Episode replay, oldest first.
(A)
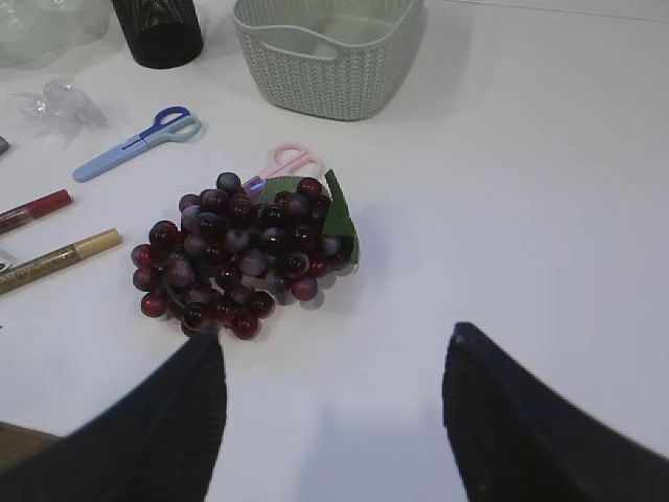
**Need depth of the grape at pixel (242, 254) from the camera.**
About 343 millimetres.

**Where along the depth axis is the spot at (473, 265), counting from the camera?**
About 397 millimetres.

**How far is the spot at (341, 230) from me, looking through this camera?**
About 350 millimetres.

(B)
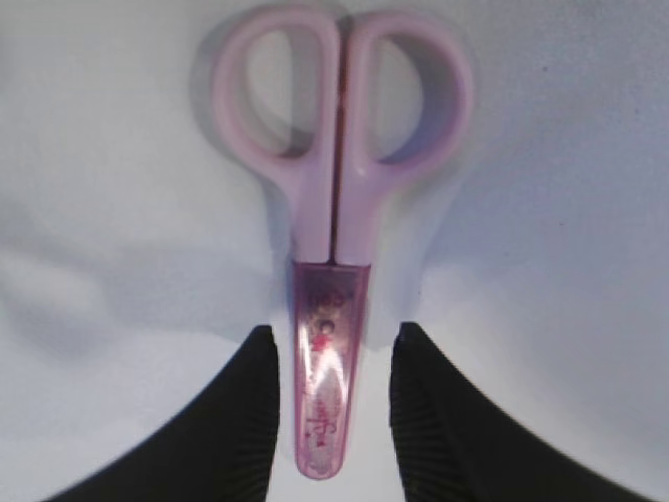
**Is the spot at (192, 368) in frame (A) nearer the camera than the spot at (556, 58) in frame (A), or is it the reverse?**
The spot at (192, 368) in frame (A).

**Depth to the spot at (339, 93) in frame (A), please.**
About 467 millimetres.

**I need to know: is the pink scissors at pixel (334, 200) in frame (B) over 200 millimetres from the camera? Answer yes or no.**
No.

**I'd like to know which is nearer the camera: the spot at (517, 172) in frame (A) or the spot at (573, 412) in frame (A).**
The spot at (573, 412) in frame (A).

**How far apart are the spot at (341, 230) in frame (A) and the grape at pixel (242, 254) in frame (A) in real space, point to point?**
About 68 millimetres.

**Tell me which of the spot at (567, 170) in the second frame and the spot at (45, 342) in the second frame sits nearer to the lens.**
The spot at (567, 170) in the second frame.

